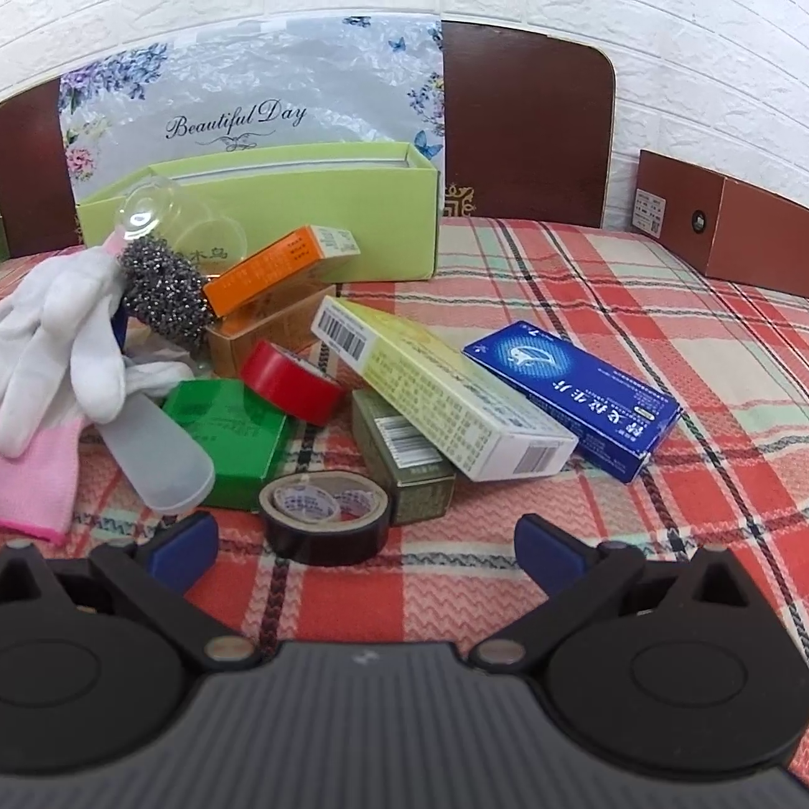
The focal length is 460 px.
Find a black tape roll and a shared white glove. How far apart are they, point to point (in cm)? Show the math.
Black tape roll: at (327, 511), depth: about 14.7 cm
Shared white glove: at (46, 349), depth: about 17.0 cm
Difference across the image: about 14.1 cm
Depth difference = 17.0 - 14.7 = 2.3 cm
Distance = sqrt(difference across the image^2 + depth difference^2) = sqrt(14.1^2 + 2.3^2) = 14.3 cm
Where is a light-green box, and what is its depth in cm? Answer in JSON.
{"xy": [302, 206], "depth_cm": 29.5}
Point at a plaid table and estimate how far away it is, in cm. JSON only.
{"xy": [644, 262], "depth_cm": 38.3}
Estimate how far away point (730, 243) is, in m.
0.333
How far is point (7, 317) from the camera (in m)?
0.175
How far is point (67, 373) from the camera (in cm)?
17.9
